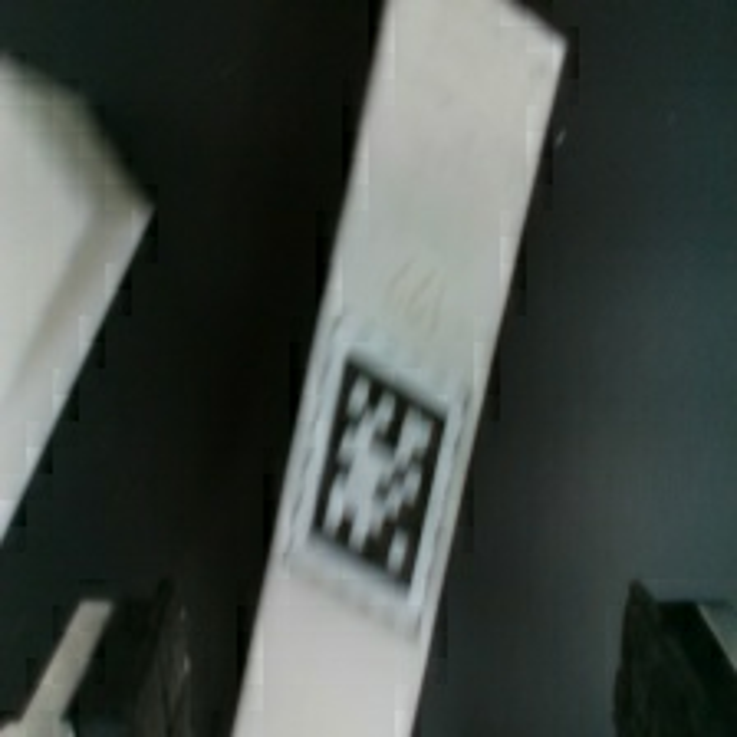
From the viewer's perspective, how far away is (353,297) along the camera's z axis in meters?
0.09

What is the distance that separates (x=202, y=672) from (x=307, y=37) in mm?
86

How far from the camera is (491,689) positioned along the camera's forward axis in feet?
0.43

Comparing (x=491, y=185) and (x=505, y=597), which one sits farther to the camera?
(x=505, y=597)

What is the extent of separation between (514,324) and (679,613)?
2.26 inches

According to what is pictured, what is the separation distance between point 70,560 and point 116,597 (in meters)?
0.01

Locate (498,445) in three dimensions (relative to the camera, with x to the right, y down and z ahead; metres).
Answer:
(0.031, 0.011, 0.127)

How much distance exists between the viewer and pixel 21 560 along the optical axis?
118 millimetres

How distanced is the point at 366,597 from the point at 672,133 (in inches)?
3.81

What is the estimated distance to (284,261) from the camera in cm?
11.9

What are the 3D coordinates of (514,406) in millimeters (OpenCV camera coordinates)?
(34, 6, 127)

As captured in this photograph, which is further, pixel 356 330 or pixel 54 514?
pixel 54 514

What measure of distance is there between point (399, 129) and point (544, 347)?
5.5cm

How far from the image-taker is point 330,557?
0.309 feet

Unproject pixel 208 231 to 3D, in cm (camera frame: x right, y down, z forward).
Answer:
(-3.7, -1.7, 11.7)

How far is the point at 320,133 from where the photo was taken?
117 mm

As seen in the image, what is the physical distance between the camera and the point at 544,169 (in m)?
0.12

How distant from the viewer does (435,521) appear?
9.6 centimetres

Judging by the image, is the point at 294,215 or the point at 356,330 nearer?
the point at 356,330

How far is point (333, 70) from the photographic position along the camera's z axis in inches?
4.59
